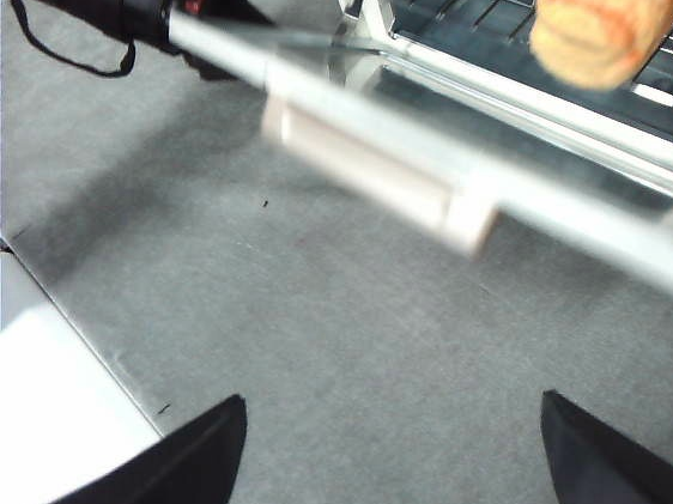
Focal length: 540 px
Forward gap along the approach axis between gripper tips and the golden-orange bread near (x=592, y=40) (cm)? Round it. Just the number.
17
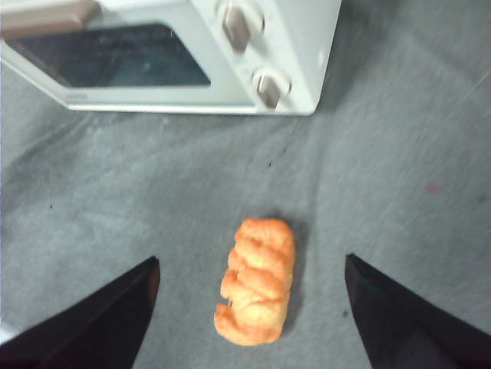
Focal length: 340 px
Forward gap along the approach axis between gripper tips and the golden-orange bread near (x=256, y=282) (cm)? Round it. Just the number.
13
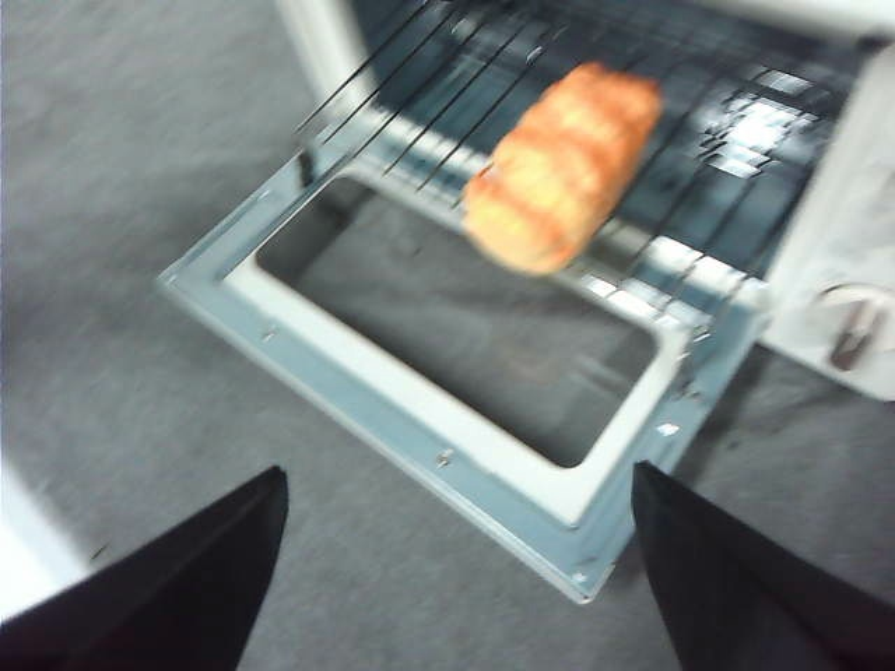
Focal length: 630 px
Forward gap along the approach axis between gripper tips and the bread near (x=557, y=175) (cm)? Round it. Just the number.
17
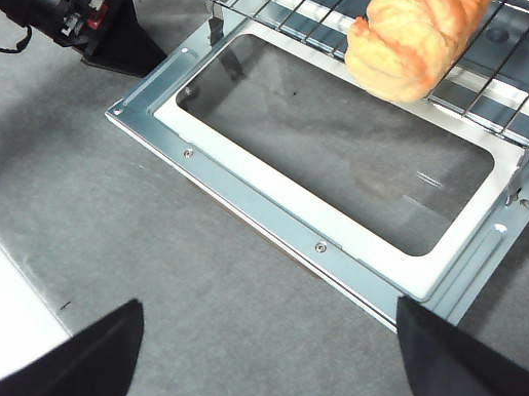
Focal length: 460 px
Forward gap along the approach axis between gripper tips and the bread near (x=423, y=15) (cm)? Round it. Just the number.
16
